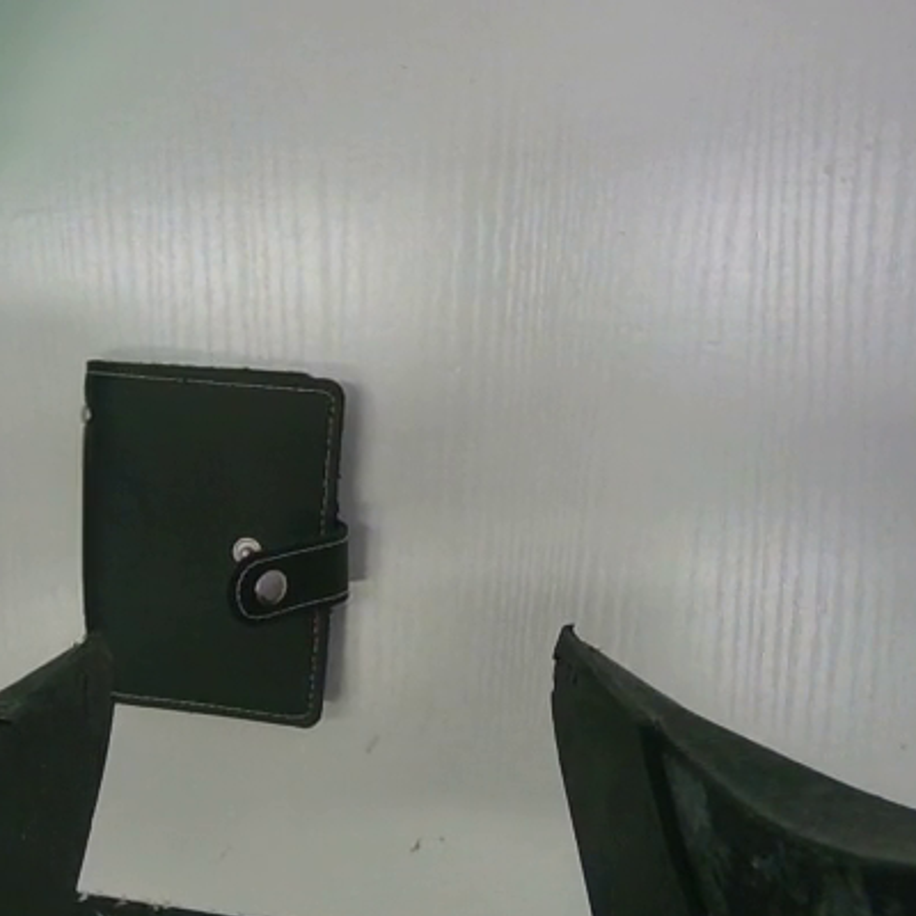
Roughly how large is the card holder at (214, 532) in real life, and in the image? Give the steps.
True span ≈ 10.4 cm
Opposite edges: (216, 369), (216, 713)
Apparent span = 713 − 369 = 344 px
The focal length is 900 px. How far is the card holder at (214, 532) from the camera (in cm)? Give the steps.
Distance = focal length × true span / apparent span = 900 × 10.4 / 344 = 27.2 cm
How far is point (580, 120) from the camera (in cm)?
23.6
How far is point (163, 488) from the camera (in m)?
0.268
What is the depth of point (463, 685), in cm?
27.3
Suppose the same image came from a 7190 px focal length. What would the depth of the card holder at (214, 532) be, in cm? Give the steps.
Distance = focal length × true span / apparent span = 7190 × 10.4 / 344 = 217.4 cm
